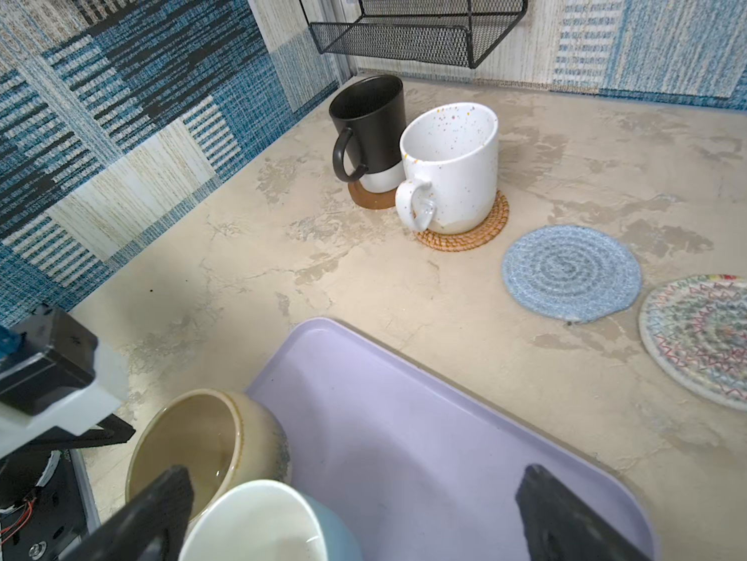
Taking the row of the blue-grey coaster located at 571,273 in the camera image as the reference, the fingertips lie below it.
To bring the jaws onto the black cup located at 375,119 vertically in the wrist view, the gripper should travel 8 cm up.
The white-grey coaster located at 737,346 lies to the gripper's right.
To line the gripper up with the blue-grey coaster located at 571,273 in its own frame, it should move 20 cm right and 3 cm down.
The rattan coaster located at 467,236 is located 32 cm from the end effector's fingertips.
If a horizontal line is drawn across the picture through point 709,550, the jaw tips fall above it.
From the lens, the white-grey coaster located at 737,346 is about 24 cm away.
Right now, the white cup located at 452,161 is 27 cm from the gripper tips.
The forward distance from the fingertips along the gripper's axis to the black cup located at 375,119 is 35 cm.
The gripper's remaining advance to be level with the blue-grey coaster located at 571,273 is 22 cm.
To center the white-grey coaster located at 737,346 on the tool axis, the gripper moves 27 cm right and 5 cm down.
